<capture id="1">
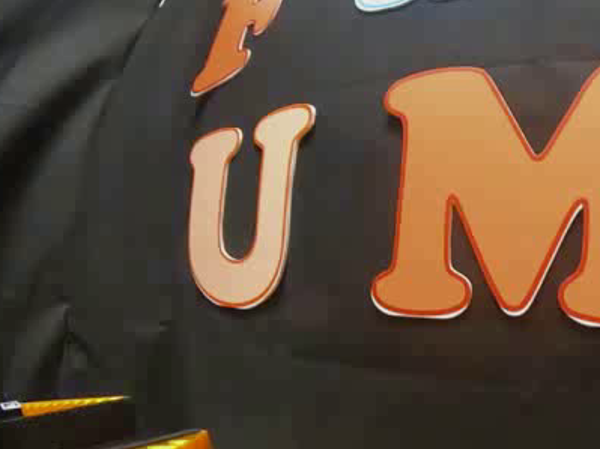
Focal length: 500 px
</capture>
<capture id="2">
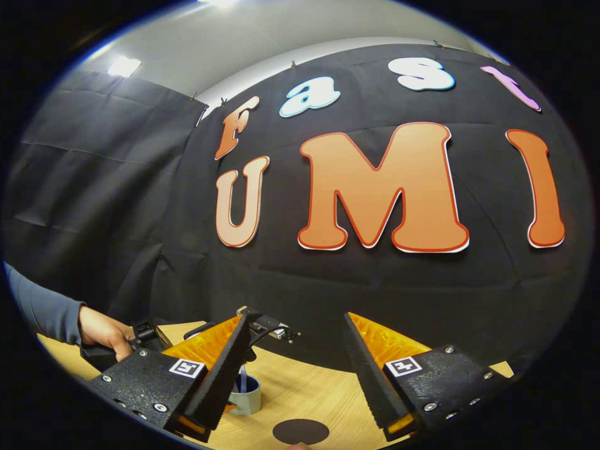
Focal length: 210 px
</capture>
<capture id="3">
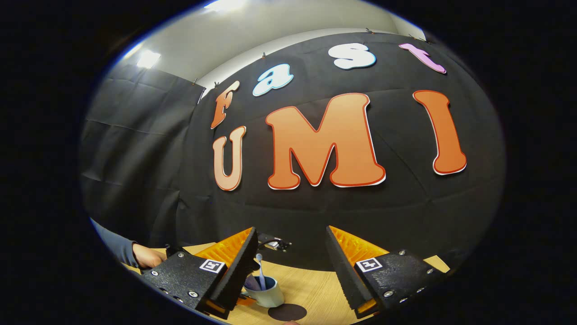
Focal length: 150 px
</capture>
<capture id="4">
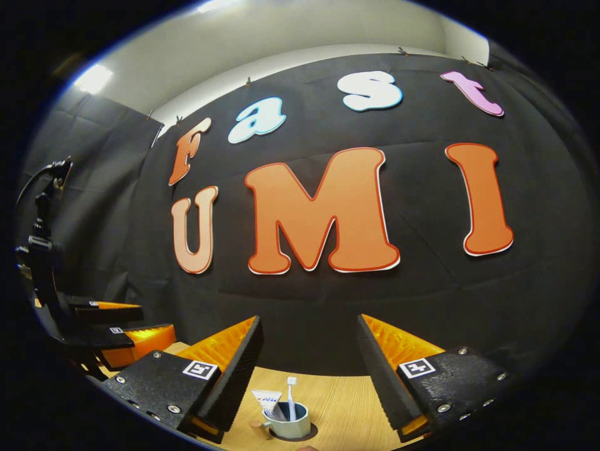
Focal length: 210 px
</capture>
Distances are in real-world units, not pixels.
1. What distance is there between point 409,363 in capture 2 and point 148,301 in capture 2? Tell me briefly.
About 97.8 cm.
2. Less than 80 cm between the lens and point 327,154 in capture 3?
Yep.
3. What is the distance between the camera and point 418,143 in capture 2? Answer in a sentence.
It's 32.9 cm away.
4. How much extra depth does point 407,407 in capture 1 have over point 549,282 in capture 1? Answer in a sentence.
It's 9.1 cm deeper.
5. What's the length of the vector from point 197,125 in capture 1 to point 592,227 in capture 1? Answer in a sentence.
I'd say 65.6 cm.
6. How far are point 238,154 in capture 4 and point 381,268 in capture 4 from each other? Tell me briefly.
About 49.9 cm apart.
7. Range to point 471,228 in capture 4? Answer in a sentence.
The depth is 29.9 cm.
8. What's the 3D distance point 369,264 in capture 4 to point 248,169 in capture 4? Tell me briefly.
About 40.1 cm, straight-line.
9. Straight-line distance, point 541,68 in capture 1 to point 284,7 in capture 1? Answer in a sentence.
They're about 47.5 cm apart.
